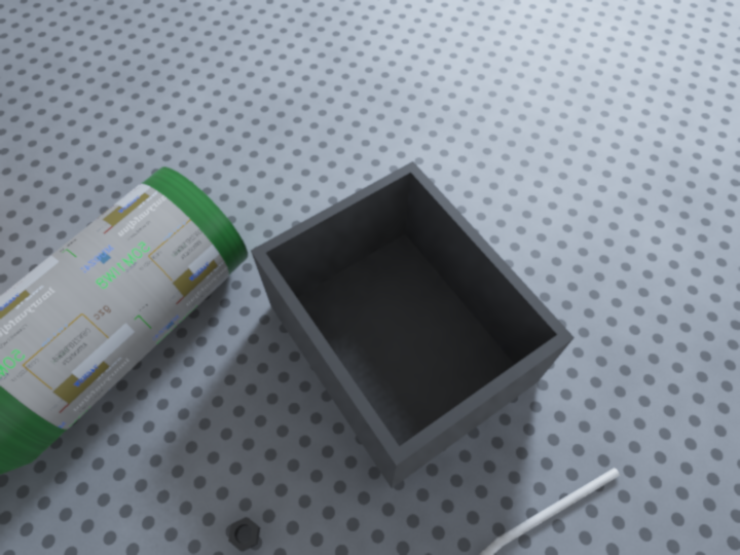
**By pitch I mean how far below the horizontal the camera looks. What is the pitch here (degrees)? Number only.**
62

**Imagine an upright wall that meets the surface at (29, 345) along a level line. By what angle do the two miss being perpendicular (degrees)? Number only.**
23

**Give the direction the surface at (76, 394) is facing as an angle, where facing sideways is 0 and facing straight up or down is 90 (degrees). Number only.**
12

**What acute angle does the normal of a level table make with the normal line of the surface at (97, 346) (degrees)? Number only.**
57

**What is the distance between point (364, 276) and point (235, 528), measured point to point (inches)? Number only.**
5.9

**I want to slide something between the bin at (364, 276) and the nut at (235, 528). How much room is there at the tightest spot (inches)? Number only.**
2.5

